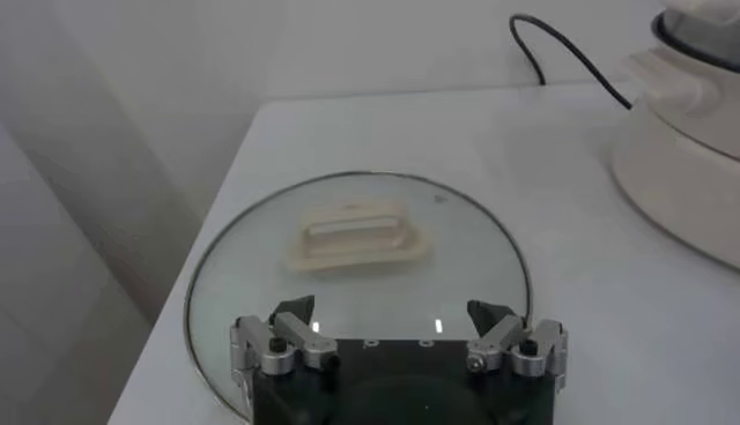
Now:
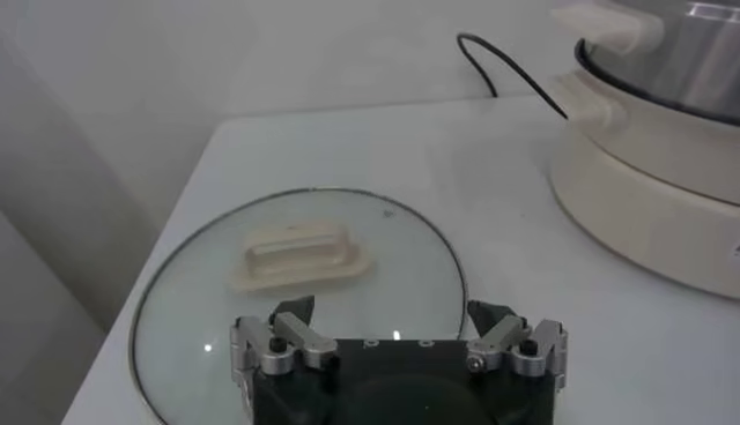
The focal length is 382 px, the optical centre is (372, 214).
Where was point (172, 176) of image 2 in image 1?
[213, 160]
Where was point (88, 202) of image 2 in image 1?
[130, 184]
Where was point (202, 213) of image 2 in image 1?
[250, 193]
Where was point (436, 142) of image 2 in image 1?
[485, 129]
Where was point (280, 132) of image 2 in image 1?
[323, 116]
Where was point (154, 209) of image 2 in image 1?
[193, 193]
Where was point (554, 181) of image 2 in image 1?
[616, 170]
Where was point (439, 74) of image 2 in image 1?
[488, 60]
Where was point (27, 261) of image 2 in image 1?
[75, 239]
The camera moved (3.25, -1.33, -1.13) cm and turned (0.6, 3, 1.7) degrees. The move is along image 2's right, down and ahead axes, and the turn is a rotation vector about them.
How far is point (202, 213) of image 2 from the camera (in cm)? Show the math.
Same point in image 1: (250, 193)
Lens distortion: small
With the camera's turn undone = (250, 193) rotated by (-0.6, -3, -1.7) degrees = (227, 201)
Parallax in x = 227 − 202 = 25 px
Pixels from centre = 227 − 372 = -145 px
Depth = (focal length × move right − pixels from centre × move ahead) / parallax = (382 × 3.25 − (-145) × (-1.13)) / 25 = (1241.5 − 163.85) / 25 = 1077.65 / 25 = 43.1 cm
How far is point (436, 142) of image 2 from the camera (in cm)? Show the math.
Same point in image 1: (485, 129)
Lens distortion: small
With the camera's turn undone = (485, 129) rotated by (-0.6, -3, -1.7) degrees = (461, 131)
Parallax in x = 461 − 436 = 25 px
Pixels from centre = 461 − 372 = 89 px
Depth = (focal length × move right − pixels from centre × move ahead) / parallax = (382 × 3.25 − 89 × (-1.13)) / 25 = (1241.5 − (-100.57)) / 25 = 1342.07 / 25 = 53.7 cm
